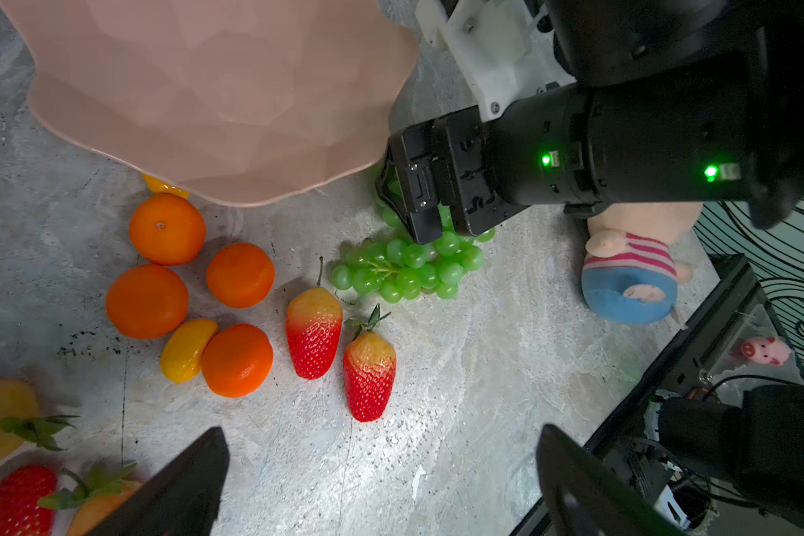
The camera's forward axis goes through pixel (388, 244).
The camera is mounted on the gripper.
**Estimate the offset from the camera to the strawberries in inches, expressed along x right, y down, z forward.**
(-1.9, 1.9, 8.8)

